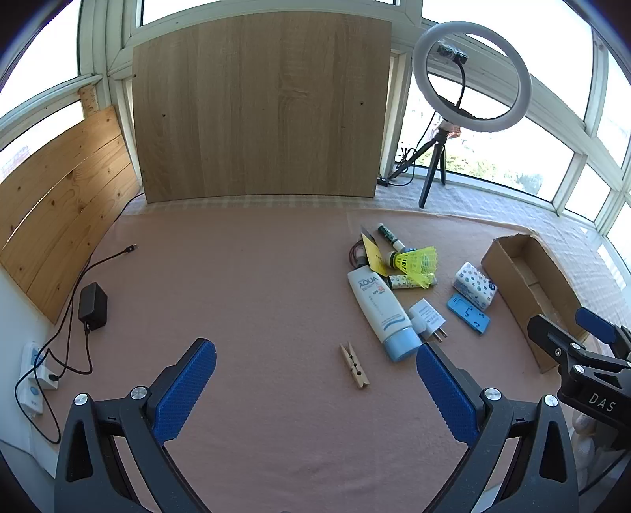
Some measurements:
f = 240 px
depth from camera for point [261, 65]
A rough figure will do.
0.33 meters.
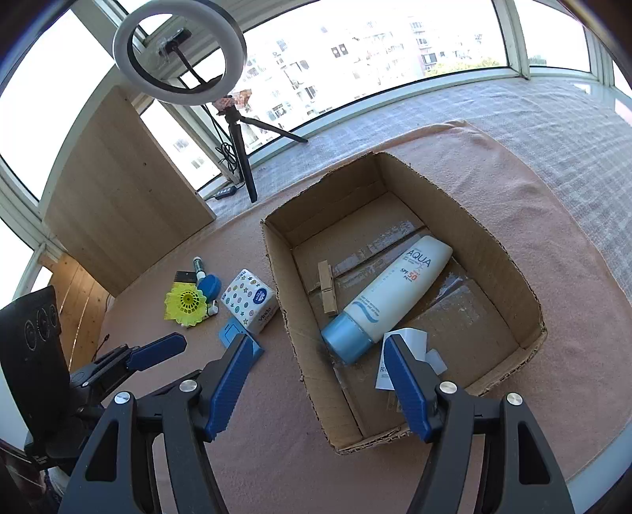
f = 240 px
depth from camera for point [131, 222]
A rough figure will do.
0.47 meters.
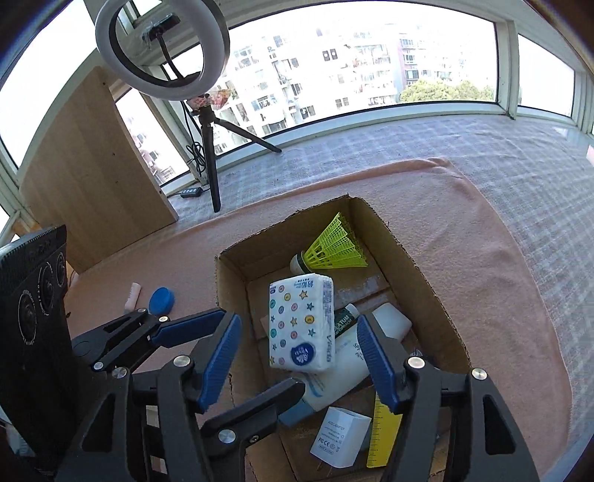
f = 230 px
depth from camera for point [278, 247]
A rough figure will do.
0.26 meters.
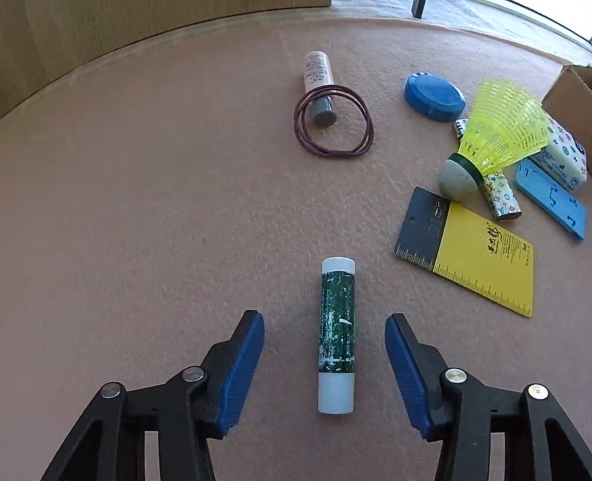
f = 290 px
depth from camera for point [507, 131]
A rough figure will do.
0.13 meters.
